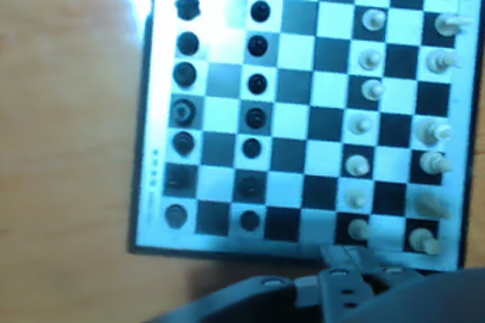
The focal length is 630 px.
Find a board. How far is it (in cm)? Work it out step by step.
Position in the image: (256, 73)
Endpoints: (140, 87), (475, 113)
Apparent size = sqrt((475 - 140)^2 + (113 - 87)^2) = 336 px
Actual size: about 21.9 cm
Depth = focal length * actual size / apparent size = 630 * 21.9 / 336 = 41.1 cm
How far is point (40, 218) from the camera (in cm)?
42.1
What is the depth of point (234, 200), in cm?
41.0
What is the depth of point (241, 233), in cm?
41.1
